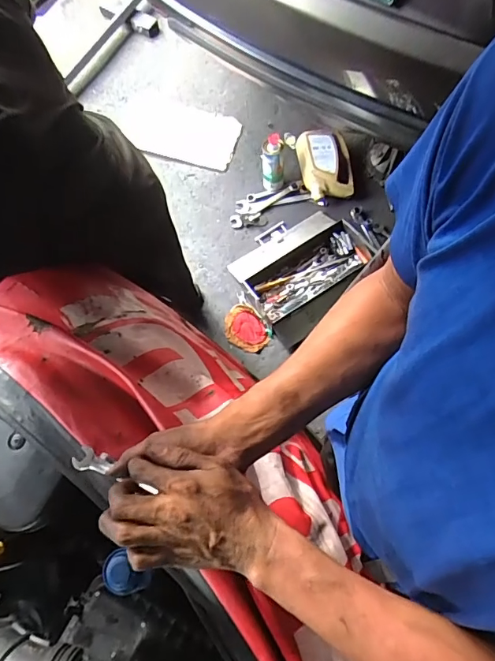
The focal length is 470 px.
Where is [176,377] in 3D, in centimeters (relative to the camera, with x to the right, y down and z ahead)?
(-9.9, 6.6, 65.8)

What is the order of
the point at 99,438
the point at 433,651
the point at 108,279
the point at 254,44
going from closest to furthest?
the point at 433,651 → the point at 99,438 → the point at 108,279 → the point at 254,44

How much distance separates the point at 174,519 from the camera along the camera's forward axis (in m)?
0.40

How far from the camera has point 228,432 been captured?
45.7 cm

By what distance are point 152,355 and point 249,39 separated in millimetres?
1235

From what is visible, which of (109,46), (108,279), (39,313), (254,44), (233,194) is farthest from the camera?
(109,46)

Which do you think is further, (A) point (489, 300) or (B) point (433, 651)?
(B) point (433, 651)

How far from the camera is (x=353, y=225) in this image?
1.89 meters

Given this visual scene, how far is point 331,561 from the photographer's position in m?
0.40

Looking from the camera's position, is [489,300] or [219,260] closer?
[489,300]

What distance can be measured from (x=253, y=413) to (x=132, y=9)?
2.50m

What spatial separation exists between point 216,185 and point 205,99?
44.7 centimetres

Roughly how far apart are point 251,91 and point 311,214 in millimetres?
690

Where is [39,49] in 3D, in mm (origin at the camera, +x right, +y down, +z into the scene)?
(-278, -374, 623)

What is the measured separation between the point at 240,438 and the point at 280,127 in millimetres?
1908

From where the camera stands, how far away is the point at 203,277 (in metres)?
1.88

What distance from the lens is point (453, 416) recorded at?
290 millimetres

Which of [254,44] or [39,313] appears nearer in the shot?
[39,313]

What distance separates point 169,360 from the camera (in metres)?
0.68

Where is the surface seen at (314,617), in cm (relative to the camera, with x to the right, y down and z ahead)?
(5.5, 23.6, 38.5)

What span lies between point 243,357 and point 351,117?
0.89 m

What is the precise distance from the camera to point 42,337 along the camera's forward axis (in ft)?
2.06

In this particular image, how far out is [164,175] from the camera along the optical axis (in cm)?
203.9
